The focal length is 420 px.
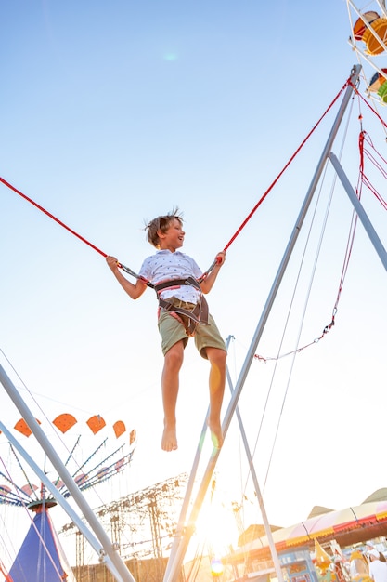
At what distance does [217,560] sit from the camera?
8.17 metres

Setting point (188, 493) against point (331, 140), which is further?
point (331, 140)

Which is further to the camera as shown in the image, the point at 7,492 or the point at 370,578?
the point at 7,492

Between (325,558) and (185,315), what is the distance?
1484 centimetres

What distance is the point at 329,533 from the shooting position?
1349cm

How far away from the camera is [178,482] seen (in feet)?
74.7

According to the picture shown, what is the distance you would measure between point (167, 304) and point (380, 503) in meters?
15.3

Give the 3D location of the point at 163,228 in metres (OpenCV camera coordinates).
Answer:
(-0.21, -0.45, 3.02)

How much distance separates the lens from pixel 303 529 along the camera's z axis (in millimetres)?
15055

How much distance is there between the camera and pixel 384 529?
42.3 ft

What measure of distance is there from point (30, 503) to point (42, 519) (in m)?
0.93

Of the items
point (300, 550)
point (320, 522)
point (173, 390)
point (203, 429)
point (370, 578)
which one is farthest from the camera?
point (320, 522)

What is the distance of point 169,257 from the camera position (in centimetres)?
280

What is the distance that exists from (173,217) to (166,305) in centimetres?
85

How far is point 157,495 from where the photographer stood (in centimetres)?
2378

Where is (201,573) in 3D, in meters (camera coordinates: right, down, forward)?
(0.46, 15.37, 22.78)

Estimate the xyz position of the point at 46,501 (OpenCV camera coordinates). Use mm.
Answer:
(-4688, 6721, 13352)

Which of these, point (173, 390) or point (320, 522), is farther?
point (320, 522)

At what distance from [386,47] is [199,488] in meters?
6.58

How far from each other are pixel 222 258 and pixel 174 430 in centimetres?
120

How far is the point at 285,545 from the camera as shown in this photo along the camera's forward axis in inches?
585

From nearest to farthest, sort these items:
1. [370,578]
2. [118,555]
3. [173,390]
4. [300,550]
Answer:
1. [118,555]
2. [173,390]
3. [370,578]
4. [300,550]

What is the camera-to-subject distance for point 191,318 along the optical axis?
240 centimetres
